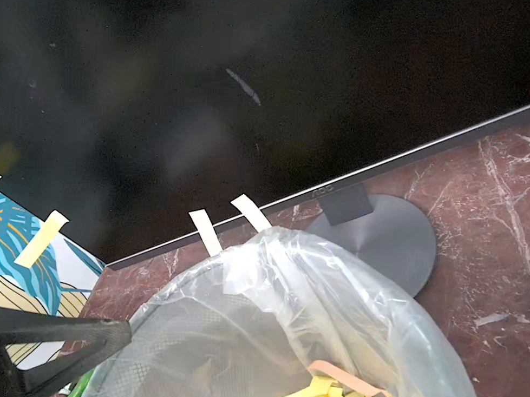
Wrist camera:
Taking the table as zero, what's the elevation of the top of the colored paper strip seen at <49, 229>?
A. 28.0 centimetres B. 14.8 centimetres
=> A. 28.0 centimetres
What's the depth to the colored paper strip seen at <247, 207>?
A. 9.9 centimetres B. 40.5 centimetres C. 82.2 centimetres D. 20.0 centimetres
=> B. 40.5 centimetres
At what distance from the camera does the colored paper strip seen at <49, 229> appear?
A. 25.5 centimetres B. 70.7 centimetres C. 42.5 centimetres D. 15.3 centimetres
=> C. 42.5 centimetres
